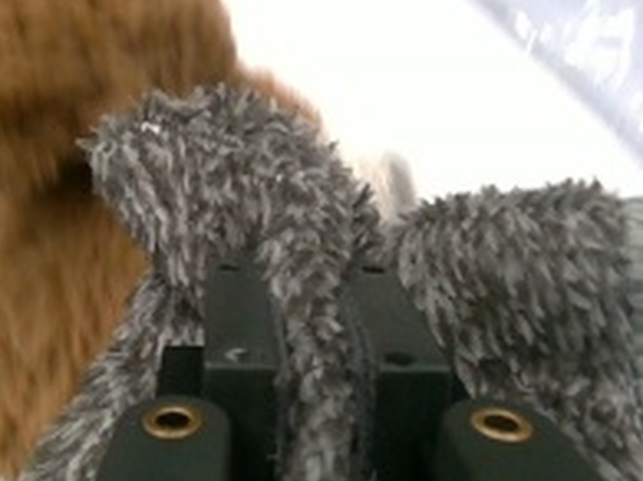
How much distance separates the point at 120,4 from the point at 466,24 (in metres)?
0.22

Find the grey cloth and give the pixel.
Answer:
(301, 238)

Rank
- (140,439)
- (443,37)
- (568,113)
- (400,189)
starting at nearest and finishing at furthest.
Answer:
(140,439), (400,189), (568,113), (443,37)

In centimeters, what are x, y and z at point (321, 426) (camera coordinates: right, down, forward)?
(0.0, 2.1, 8.0)

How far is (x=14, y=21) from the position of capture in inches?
6.78

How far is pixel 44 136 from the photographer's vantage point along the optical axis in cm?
17.6

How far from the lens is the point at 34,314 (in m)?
0.17

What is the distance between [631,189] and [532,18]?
111 millimetres

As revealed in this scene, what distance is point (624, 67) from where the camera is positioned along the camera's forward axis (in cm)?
34.5

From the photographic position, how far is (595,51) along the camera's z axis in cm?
35.2

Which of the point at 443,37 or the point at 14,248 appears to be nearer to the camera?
the point at 14,248

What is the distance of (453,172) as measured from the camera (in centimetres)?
30.6

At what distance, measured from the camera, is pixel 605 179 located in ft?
1.00

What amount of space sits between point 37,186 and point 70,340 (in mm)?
42

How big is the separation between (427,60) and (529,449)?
11.75 inches

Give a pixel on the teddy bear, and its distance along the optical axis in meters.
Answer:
[21,70], 0.169 meters

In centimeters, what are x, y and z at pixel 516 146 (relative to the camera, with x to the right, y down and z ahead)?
(8.0, -3.9, 31.5)

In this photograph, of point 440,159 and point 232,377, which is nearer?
point 232,377

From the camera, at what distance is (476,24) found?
0.36 meters
